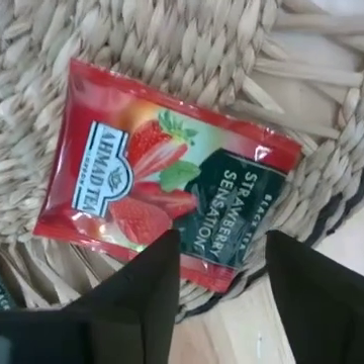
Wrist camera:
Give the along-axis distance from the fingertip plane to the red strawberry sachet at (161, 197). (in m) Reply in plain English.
Only counting the approach direction, the red strawberry sachet at (161, 197) is forward of the fingertip plane by 0.006 m.
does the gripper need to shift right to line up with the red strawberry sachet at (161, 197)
Nope.
